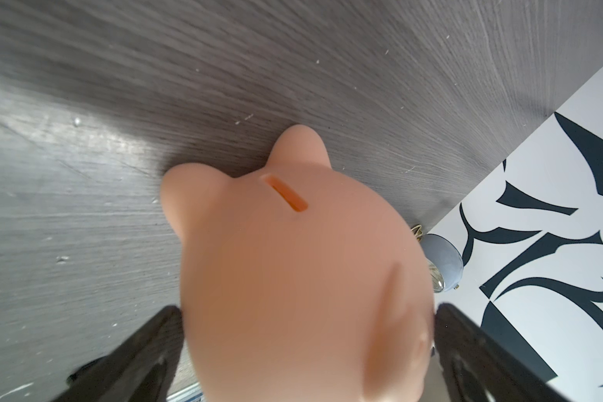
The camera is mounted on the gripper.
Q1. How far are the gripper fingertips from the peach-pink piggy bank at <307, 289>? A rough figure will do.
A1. Approx. 0.03 meters

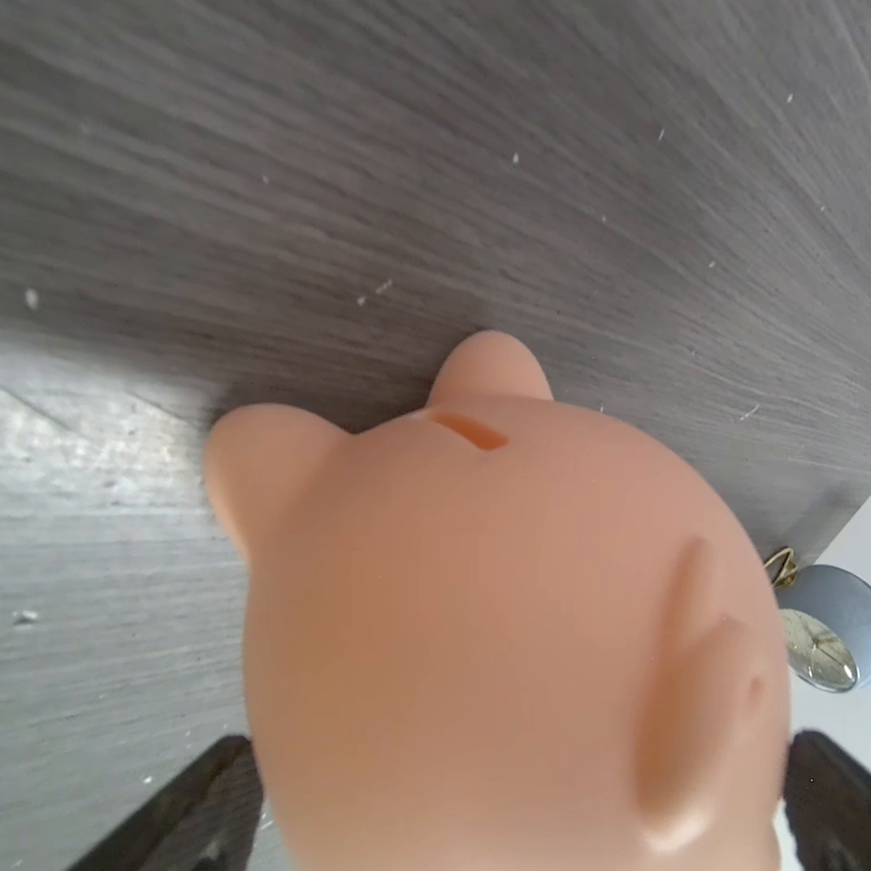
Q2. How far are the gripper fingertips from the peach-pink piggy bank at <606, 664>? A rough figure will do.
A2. Approx. 0.03 meters

